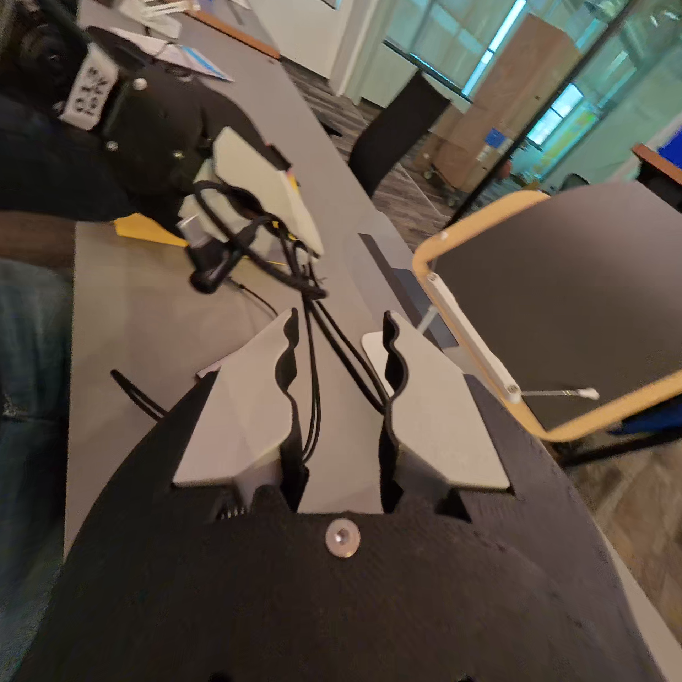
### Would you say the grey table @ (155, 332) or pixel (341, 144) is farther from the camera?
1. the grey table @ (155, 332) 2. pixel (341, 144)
2

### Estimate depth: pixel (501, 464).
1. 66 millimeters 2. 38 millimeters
1

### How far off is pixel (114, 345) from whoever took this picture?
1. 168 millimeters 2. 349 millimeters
2

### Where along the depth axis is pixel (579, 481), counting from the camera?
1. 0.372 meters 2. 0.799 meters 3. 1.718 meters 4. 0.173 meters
3

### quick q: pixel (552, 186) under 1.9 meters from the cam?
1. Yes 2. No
2

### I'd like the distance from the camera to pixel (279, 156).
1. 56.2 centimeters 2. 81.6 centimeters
1

